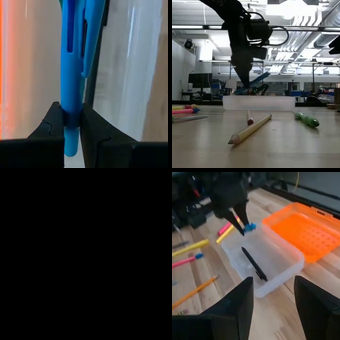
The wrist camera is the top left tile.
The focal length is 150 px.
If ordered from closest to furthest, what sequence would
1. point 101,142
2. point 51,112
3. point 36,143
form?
point 36,143
point 101,142
point 51,112

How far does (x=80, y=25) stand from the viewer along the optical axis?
0.069 meters

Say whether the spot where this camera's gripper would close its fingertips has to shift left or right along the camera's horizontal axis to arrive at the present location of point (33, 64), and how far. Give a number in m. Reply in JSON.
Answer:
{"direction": "left", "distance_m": 0.051}

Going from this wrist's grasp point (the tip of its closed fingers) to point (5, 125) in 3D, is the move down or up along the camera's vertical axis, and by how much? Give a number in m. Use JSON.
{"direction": "down", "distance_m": 0.030}

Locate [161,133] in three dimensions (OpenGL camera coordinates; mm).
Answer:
(88, -57, -188)

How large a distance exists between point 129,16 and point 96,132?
140 mm

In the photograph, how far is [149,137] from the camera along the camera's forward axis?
188 mm

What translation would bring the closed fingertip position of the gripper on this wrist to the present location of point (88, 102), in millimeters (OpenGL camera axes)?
(11, -1, -62)

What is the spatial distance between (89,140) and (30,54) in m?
0.123

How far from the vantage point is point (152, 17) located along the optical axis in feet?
0.558

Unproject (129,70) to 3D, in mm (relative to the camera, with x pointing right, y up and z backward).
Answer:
(49, 15, -175)

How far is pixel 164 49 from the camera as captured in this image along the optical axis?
17.6cm

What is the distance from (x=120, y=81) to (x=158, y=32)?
0.212 ft

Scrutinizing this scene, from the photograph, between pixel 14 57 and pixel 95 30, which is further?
pixel 14 57

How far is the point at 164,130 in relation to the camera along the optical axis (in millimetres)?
188

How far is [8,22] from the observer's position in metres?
0.155

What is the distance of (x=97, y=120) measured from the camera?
7.8 cm

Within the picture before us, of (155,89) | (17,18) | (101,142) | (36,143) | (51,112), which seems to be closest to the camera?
(36,143)

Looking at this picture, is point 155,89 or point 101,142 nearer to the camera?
point 101,142

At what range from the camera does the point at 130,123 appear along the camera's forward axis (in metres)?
0.184

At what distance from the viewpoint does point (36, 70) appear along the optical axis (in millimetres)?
166

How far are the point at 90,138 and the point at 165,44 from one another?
0.483ft

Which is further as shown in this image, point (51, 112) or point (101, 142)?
point (51, 112)

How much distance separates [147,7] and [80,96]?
13.7cm

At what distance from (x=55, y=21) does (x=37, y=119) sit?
0.114 metres

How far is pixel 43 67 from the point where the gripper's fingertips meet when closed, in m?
0.079

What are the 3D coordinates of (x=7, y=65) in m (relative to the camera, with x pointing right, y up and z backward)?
(-0.087, 0.020, -0.160)
